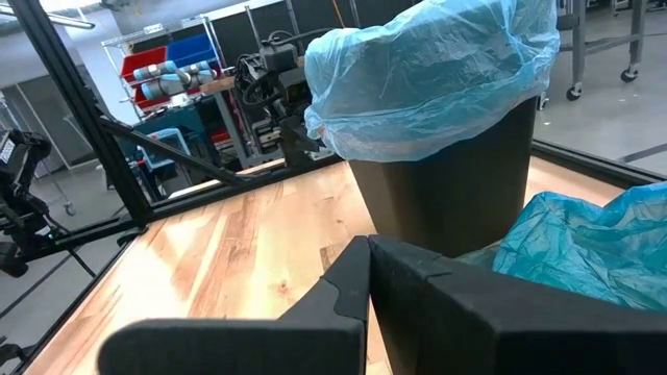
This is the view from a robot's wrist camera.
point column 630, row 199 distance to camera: 21.7 centimetres
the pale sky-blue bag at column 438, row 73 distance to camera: 25.5 centimetres
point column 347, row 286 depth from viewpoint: 6.9 centimetres
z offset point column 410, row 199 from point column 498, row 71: 6.4 centimetres
